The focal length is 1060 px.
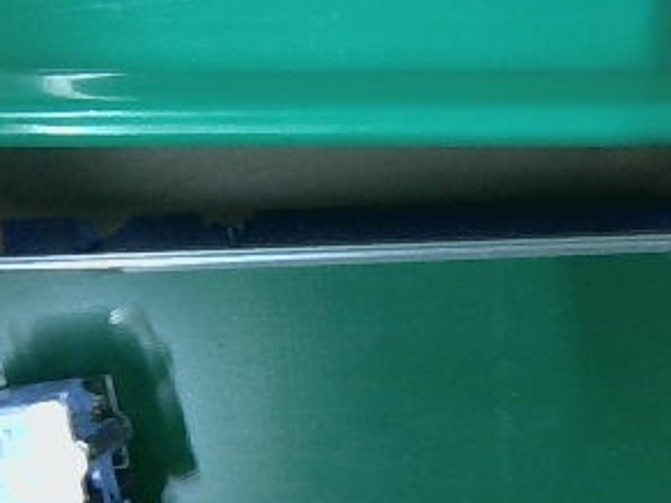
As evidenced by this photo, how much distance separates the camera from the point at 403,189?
297 millimetres

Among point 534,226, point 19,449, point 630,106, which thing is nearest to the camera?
point 19,449

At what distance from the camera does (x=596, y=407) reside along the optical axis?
0.23 m

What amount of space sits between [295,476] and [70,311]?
0.06 m

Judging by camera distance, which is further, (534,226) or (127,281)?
(534,226)

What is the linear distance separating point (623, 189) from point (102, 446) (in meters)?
0.15

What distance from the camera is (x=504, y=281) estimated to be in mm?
229

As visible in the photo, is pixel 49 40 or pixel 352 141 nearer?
pixel 352 141

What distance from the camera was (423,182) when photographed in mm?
295

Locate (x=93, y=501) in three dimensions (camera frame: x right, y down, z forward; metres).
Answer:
(-0.052, 0.055, 0.237)

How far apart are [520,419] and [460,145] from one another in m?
0.09

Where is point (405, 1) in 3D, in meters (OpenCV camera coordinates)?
(0.019, -0.066, 0.288)

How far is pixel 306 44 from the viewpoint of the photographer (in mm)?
294

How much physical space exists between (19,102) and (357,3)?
0.09m

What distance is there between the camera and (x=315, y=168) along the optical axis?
30.0cm

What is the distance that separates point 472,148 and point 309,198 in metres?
0.05

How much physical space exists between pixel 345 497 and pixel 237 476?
25 millimetres

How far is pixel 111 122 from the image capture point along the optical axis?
0.912 ft

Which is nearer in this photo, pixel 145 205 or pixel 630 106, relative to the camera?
pixel 630 106

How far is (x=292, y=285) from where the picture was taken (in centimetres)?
23.8

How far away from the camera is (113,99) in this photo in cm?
28.6

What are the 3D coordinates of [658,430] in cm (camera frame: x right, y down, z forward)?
(7.1, 4.0, 22.7)

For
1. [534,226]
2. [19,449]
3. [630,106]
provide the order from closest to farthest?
1. [19,449]
2. [630,106]
3. [534,226]
